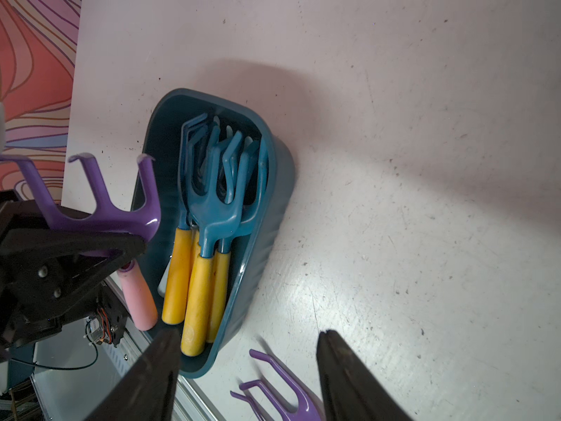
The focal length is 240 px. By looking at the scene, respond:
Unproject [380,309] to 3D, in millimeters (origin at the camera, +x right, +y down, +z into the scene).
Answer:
(79, 75, 201)

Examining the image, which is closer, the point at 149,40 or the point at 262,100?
the point at 262,100

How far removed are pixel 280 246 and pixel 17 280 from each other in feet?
0.657

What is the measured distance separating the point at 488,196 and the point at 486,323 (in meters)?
0.078

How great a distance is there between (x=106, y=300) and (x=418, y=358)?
0.466 metres

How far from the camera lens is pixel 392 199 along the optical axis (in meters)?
0.194

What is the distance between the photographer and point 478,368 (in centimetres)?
17.6

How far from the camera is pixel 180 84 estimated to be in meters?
0.300

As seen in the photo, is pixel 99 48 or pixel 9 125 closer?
pixel 99 48

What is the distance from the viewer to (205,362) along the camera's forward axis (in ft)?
0.724

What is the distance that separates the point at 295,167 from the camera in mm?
229

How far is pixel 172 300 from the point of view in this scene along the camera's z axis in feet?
0.813

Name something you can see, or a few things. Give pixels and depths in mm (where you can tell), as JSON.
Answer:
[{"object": "storage box", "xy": [271, 233]}, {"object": "purple rake", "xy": [102, 218], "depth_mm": 164}]

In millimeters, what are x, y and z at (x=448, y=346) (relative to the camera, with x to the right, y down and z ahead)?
(118, 90, 183)

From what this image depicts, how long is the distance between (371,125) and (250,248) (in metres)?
0.134

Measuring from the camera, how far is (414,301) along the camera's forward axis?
191 millimetres

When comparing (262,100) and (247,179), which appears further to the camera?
(262,100)

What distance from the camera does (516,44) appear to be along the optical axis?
0.162 metres
